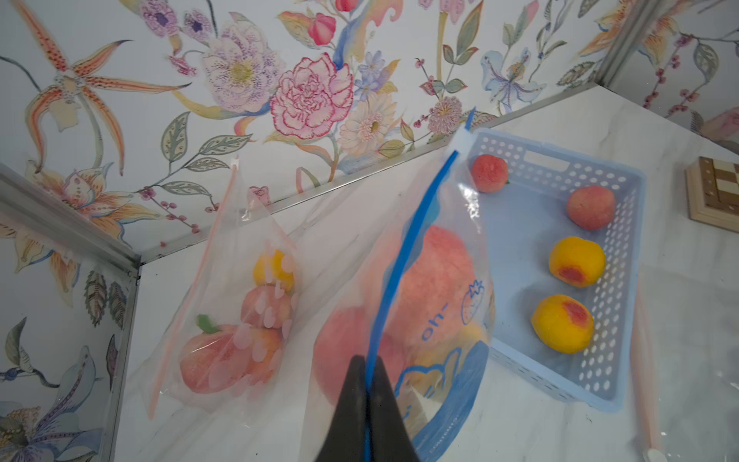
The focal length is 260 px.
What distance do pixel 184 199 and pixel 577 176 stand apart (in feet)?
2.239

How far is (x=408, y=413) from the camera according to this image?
0.332 feet

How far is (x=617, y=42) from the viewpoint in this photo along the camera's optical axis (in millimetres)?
625

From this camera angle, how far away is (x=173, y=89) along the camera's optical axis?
364mm

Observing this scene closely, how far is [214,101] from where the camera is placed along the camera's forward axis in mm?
395

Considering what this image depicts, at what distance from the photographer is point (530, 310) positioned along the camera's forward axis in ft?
1.198

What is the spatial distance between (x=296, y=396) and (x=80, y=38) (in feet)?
1.576

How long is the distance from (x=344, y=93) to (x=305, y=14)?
0.123m

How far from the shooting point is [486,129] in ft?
1.523

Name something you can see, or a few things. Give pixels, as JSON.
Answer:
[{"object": "peach-filled bag", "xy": [433, 332]}]

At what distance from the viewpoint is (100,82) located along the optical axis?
0.331 m

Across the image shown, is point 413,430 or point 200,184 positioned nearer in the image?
point 413,430

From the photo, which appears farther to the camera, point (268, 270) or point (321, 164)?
point (321, 164)

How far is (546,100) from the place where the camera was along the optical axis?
2.184 feet

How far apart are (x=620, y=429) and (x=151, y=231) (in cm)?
75.5

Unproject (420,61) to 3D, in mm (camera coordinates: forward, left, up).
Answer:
(485, -101, 287)

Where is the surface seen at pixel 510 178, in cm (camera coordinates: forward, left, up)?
(48.8, -27.3, 8.2)

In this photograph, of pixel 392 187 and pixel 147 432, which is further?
pixel 392 187
